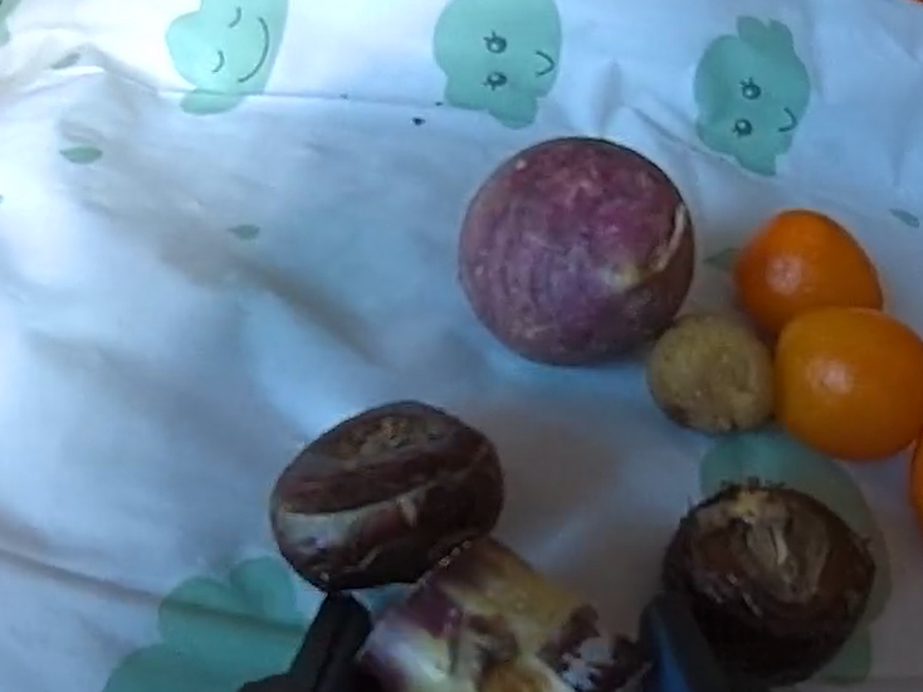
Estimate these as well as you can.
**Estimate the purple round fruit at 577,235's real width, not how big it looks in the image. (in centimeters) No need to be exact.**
5 centimeters

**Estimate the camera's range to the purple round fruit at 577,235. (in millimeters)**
143 millimeters

